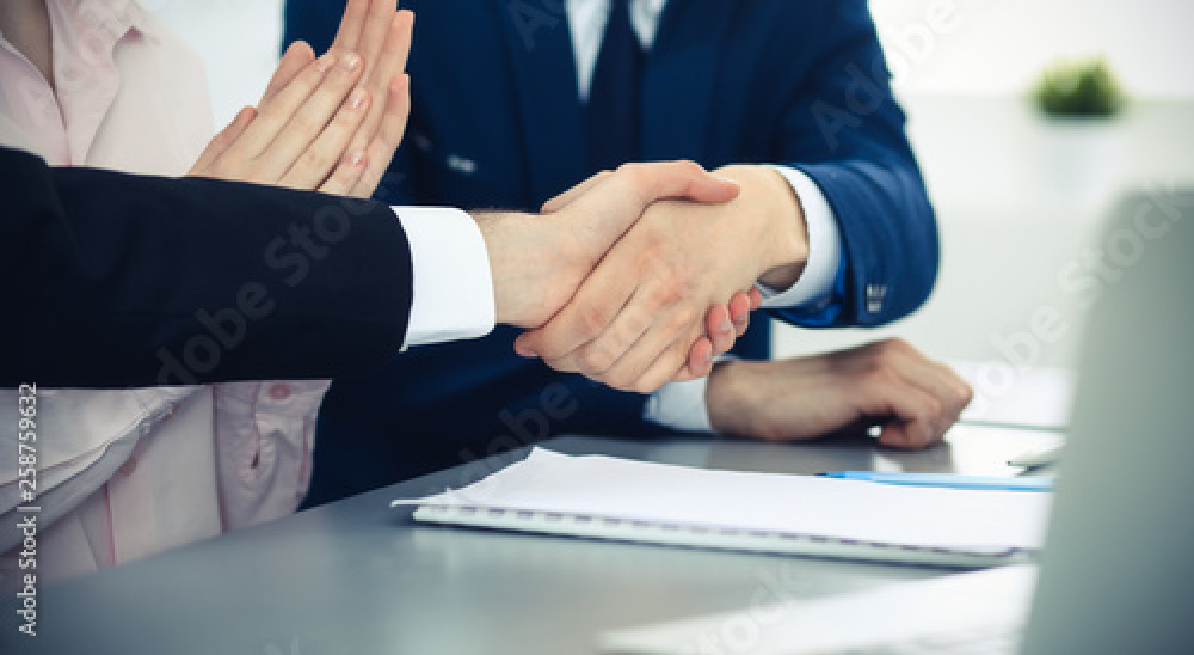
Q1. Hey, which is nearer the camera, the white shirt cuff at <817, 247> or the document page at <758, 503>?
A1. The document page.

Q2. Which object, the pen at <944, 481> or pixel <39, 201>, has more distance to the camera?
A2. The pen at <944, 481>.

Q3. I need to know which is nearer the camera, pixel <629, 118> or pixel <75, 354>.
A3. Pixel <75, 354>.

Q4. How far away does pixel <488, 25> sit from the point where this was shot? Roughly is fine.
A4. 999 millimetres.

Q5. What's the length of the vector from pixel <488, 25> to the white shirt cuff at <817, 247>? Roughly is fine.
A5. 277 millimetres.

